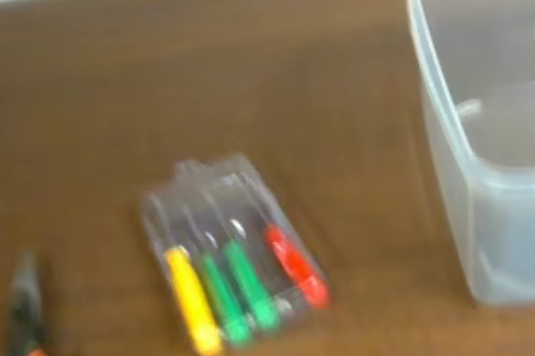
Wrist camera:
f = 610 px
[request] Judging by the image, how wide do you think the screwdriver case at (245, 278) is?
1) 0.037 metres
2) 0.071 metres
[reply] 2
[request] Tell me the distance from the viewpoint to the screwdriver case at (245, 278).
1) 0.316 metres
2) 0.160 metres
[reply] 1
